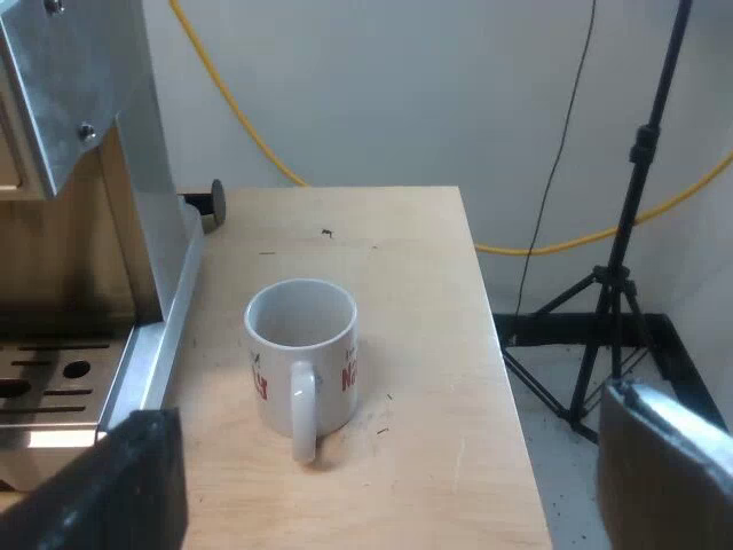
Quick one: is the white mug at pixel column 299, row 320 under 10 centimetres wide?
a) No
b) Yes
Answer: b
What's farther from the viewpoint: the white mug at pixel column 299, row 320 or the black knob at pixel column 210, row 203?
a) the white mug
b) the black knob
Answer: b
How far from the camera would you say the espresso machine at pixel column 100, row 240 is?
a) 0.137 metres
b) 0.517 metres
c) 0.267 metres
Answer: b
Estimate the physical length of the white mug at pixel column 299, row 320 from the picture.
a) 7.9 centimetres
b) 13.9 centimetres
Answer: b
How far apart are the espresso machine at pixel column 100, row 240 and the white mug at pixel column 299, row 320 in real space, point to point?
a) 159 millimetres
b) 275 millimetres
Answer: a
